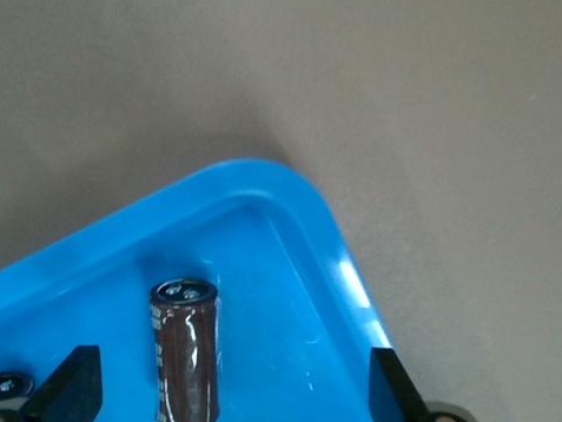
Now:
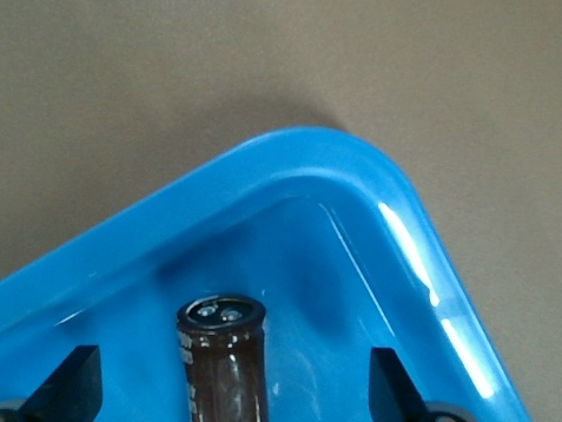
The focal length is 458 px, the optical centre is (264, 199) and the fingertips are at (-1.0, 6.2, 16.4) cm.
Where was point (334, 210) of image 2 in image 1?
[276, 220]
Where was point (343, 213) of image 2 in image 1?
[283, 225]
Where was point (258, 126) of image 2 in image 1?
[218, 152]
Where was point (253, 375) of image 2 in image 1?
[206, 338]
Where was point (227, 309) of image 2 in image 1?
[189, 289]
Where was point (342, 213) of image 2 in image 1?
[282, 225]
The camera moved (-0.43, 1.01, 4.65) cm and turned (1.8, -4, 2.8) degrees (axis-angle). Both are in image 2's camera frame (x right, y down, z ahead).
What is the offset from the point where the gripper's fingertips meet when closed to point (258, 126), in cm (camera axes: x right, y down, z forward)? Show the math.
In image 1: (218, 152)
Lens distortion: small
Corrected for the turn = (218, 152) rotated by (-1.8, 4, -2.8) degrees = (248, 168)
Parallax in y = 168 - 126 = 42 px
Pixels from centre = 168 - 199 = -31 px
Depth = (focal length * move down - pixels from centre * move ahead) / parallax = (458 * 1.01 - (-31) * 4.65) / 42 = (462.58 - (-144.15)) / 42 = 606.73 / 42 = 14.4 cm
Right of the camera = (x - centre x) * depth / focal length = (258 - 264) * 14.4 / 458 = -0.2 cm
Down from the camera = (y - centre y) * depth / focal length = (126 - 199) * 14.4 / 458 = -2.3 cm
Offset = (right, down, depth) - fingertips = (-0.2, -2.3, 14.4) - (-1.0, 6.2, 16.4) = (0.8, -8.5, -2.0) cm
Is that point where the fingertips would close? no
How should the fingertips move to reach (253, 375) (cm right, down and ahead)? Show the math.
In image 1: (206, 338)
Lens distortion: small
Corrected for the turn = (206, 338) rotated by (-1.8, 4, -2.8) degrees = (245, 355)
Parallax in y = 355 - 375 = -20 px
Pixels from centre = 355 - 199 = 156 px
Depth = (focal length * move down - pixels from centre * move ahead) / parallax = (458 * 1.01 - 156 * 4.65) / (-20) = (462.58 - 725.4) / (-20) = -262.82 / (-20) = 13.1 cm
Right of the camera = (x - centre x) * depth / focal length = (253 - 264) * 13.1 / 458 = -0.3 cm
Down from the camera = (y - centre y) * depth / focal length = (375 - 199) * 13.1 / 458 = 5.0 cm
Offset = (right, down, depth) - fingertips = (-0.3, 5.0, 13.1) - (-1.0, 6.2, 16.4) = (0.7, -1.2, -3.3) cm
Is that point where the fingertips would close? maybe
